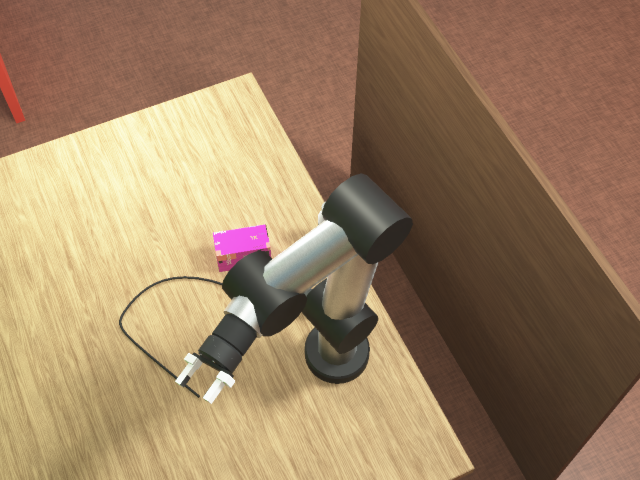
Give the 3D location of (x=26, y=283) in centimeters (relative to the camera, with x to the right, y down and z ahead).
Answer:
(-66.4, 9.8, 200.0)

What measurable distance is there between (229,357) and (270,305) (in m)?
0.114

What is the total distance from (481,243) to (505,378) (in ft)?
1.358

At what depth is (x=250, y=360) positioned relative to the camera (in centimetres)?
190.7

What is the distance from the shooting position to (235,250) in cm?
196.3

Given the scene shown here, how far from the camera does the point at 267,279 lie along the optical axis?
155.0 centimetres

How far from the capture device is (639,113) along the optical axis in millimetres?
3175

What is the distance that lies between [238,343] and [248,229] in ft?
1.642

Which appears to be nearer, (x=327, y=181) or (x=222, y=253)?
(x=222, y=253)

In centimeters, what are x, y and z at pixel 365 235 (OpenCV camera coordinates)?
(7.5, -0.7, 145.4)

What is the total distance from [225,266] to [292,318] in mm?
432

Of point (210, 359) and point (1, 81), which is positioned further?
point (1, 81)

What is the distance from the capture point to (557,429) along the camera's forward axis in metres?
2.153

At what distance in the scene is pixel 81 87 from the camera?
3.218 m

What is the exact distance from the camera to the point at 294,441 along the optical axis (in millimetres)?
1815

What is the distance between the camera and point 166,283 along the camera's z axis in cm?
200.3

